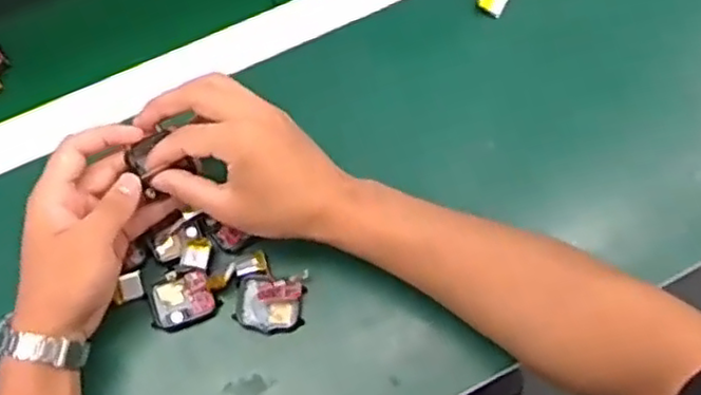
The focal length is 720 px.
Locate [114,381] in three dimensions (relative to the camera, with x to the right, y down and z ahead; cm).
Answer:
(-15.4, 12.1, 46.9)

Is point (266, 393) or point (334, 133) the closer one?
point (266, 393)

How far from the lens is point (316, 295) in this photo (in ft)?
1.638

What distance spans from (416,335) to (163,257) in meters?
0.186

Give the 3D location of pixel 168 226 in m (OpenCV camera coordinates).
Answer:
(-0.130, 0.021, 0.512)

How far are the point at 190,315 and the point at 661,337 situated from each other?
29.8cm

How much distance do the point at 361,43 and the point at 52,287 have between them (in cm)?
31.4

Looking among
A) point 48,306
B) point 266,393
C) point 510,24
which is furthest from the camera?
point 510,24

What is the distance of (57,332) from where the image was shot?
0.424m

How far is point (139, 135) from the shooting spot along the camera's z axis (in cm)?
45.6

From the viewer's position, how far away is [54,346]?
0.424 meters

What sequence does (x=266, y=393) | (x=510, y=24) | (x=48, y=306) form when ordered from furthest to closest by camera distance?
1. (x=510, y=24)
2. (x=266, y=393)
3. (x=48, y=306)

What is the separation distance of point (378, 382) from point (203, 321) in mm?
126

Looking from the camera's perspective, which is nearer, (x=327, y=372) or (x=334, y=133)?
(x=327, y=372)

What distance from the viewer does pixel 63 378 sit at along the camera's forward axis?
0.429 meters

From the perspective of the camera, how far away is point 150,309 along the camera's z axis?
0.492m

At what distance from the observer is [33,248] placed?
0.426 metres

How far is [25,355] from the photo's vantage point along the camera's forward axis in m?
0.417

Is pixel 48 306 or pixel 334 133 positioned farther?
pixel 334 133

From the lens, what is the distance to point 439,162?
61.1 cm

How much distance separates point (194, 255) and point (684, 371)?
1.041ft

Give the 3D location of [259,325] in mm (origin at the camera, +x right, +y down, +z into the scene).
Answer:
(-62, 88, 489)

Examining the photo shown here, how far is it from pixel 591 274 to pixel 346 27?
0.290 m
